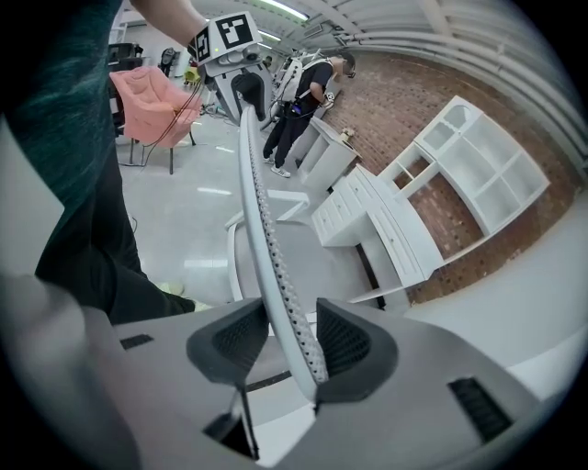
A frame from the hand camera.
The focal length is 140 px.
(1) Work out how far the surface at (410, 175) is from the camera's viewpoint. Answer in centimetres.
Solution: Its depth is about 96.2cm.
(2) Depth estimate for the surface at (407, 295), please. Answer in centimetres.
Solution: The depth is 114.4cm.
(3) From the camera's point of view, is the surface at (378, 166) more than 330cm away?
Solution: Nope
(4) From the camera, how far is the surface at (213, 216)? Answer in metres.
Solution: Looks like 1.002m.
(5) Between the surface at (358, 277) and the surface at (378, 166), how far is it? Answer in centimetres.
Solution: Best guess: 138.8cm.
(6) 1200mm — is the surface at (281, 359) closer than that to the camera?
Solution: Yep
